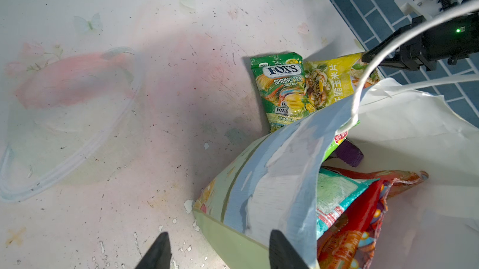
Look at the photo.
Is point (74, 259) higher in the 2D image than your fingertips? no
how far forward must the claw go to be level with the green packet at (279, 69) 35.5 cm
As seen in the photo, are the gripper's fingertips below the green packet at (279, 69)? yes
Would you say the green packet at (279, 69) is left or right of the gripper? right
